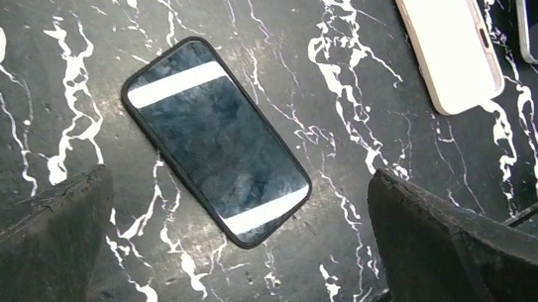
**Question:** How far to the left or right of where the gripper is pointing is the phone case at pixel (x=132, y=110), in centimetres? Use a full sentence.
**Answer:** Relative to the jaws, the side-to-side position of the phone case at pixel (x=132, y=110) is 7.6 cm left.

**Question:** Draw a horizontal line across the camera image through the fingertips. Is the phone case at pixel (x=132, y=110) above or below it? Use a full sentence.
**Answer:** In the camera image, the phone case at pixel (x=132, y=110) is above the fingertips.

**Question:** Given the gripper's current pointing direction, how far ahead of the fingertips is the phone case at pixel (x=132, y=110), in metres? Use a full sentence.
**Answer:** For the fingertips to be even with the phone case at pixel (x=132, y=110), the arm must advance 0.116 m.

